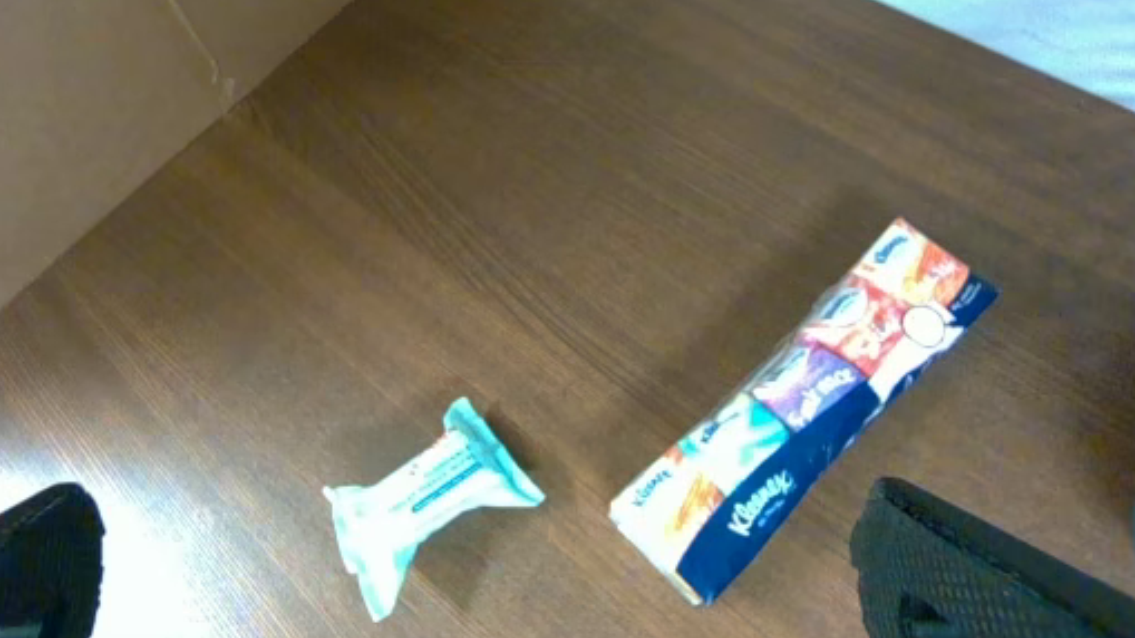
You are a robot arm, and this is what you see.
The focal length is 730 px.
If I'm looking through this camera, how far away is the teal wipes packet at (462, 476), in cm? 43.7 cm
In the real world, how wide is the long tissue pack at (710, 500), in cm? 6.3 cm
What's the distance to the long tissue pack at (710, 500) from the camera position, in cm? 40.3 cm
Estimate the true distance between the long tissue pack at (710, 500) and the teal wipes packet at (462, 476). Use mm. 144 mm
